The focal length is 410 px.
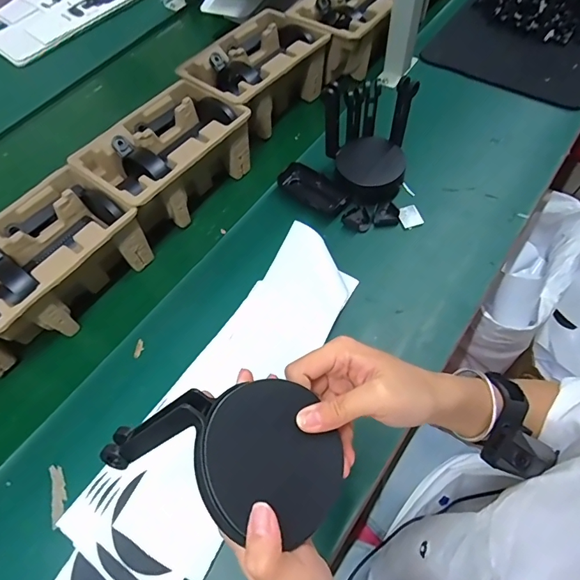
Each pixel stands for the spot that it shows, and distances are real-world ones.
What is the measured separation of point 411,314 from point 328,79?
1.596 ft

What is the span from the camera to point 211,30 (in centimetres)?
96.4

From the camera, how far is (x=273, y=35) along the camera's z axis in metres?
0.702

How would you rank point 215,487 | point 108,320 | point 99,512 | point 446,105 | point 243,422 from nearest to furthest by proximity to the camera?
point 215,487, point 243,422, point 99,512, point 108,320, point 446,105

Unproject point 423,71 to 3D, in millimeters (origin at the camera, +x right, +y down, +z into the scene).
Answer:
(242, -394, 740)

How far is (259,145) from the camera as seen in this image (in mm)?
713

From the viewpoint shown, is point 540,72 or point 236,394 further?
point 540,72

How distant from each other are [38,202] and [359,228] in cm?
43.4

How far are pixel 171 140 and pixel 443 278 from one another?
0.446 meters

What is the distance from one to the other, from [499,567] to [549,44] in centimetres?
89.5

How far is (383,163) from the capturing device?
0.613 m

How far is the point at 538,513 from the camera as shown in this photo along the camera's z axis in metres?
0.265

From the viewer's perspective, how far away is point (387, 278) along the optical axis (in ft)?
1.775

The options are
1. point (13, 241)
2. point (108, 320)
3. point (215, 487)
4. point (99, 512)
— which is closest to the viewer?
point (215, 487)

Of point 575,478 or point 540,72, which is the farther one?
point 540,72

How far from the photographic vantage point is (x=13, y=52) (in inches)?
34.74

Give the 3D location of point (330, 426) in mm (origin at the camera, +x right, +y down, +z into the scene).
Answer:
(27, 89, 268)

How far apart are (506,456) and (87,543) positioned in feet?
1.310

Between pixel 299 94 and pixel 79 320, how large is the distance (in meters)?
0.534

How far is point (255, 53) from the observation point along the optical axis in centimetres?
72.0

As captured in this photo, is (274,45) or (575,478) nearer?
(575,478)

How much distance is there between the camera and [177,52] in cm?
106.0

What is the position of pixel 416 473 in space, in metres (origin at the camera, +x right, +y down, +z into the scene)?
(0.176, 0.255, 0.571)
